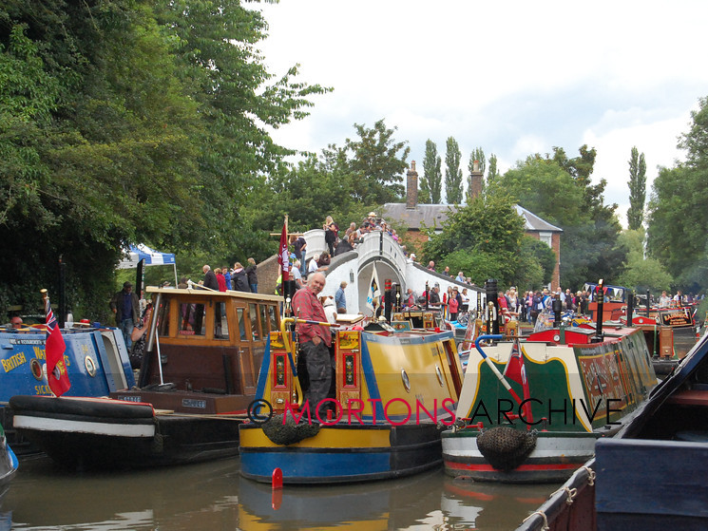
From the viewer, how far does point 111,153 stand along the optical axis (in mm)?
15137

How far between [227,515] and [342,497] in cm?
136

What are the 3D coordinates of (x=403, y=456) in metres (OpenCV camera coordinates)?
(0.62, 2.38, 10.78)

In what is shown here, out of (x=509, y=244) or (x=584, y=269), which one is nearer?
(x=509, y=244)

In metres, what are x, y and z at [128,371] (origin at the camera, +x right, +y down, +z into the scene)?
(-3.61, 1.70, 13.91)

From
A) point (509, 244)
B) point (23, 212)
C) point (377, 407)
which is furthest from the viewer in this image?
point (509, 244)

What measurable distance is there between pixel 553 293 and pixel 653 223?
23088 mm

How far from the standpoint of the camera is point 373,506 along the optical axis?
9.68 meters

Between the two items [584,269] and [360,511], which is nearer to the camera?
[360,511]

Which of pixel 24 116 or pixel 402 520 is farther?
pixel 24 116

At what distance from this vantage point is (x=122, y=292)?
18.5 metres

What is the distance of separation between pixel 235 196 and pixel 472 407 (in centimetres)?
1532

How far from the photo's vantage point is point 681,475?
3.78 m

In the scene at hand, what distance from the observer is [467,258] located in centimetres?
4205

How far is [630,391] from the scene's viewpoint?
1341 centimetres

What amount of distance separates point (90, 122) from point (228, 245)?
1187cm

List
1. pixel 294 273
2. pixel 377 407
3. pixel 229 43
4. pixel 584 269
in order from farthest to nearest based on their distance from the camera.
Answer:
pixel 584 269 > pixel 229 43 > pixel 294 273 > pixel 377 407

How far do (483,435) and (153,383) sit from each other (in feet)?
15.8

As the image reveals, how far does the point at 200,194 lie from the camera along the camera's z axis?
2170 cm

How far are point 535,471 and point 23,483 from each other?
627 centimetres

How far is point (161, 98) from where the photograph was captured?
62.3 feet

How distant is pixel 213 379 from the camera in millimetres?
12212

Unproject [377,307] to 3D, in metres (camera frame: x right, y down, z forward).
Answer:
(0.46, 0.81, 16.81)
